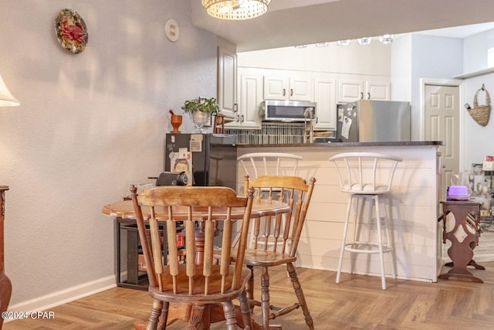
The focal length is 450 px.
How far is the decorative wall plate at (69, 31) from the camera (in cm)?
293.8
